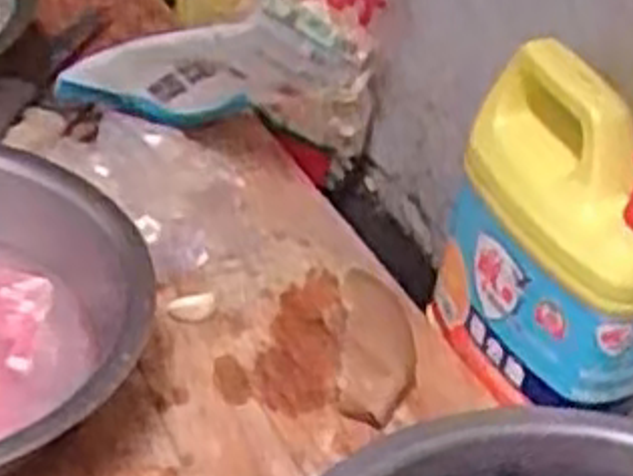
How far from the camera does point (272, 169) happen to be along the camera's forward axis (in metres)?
0.835

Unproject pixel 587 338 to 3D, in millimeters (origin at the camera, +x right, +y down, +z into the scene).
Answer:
(139, 52, 629)

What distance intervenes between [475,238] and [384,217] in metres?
0.229

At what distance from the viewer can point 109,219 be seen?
68.0cm

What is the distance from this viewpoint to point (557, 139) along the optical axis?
63.0 cm

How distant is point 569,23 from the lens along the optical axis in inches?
29.55

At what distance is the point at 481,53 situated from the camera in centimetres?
78.4

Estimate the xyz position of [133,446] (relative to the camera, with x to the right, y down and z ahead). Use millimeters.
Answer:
(-93, 106, 617)

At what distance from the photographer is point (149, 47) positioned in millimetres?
781

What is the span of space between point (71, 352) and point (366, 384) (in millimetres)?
158

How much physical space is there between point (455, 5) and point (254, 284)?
22.5 centimetres

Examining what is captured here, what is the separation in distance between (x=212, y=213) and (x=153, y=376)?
0.139m

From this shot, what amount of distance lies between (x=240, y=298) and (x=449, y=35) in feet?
0.757

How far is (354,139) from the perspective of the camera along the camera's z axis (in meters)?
0.897

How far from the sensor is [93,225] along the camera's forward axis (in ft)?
2.237

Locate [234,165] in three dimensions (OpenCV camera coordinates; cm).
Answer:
(-5.4, -4.7, 80.6)

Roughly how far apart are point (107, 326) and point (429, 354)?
208mm

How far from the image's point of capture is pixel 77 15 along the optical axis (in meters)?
1.000
